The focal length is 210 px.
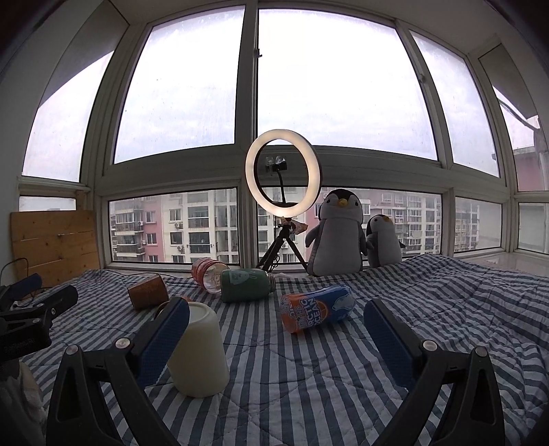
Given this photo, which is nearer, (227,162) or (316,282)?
(316,282)

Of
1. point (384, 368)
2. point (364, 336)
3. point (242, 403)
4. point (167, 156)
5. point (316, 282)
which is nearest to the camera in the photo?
point (242, 403)

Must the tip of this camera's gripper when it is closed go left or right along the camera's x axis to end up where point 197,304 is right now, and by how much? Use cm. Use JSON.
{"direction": "left", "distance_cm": 8.9}

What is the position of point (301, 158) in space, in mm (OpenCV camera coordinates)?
(88, -269, 676)

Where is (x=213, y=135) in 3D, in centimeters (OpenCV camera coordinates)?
(-23.5, -39.1, 71.1)

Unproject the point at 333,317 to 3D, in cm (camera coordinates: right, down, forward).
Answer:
(10.0, 13.6, 33.7)

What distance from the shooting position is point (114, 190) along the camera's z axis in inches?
27.60

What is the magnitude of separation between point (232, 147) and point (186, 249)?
438 mm

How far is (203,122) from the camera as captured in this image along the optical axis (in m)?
0.705

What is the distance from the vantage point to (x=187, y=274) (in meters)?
0.733

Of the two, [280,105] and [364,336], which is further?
[280,105]

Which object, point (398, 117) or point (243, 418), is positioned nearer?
point (243, 418)

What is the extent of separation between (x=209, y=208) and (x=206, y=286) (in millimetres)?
382

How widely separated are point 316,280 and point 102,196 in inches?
37.84

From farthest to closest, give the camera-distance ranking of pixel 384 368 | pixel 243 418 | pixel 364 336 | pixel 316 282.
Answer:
pixel 316 282
pixel 364 336
pixel 384 368
pixel 243 418

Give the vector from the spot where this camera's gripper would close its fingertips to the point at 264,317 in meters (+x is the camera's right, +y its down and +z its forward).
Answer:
(-0.022, 0.118, 0.265)

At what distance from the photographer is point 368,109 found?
28.92 inches

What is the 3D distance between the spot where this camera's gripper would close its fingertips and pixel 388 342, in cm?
7.3

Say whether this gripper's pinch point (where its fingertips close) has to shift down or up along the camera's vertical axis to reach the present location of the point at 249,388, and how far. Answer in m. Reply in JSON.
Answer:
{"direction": "down", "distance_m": 0.137}

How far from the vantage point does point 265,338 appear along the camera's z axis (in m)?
0.317

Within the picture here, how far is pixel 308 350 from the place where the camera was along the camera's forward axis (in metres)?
0.275

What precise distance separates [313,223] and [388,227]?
0.907 feet

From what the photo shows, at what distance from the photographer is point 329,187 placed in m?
0.733

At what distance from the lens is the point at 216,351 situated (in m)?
0.198

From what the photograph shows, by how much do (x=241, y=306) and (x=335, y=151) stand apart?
0.645 metres

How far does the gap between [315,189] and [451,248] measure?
0.780m

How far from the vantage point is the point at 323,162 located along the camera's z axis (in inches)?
27.12
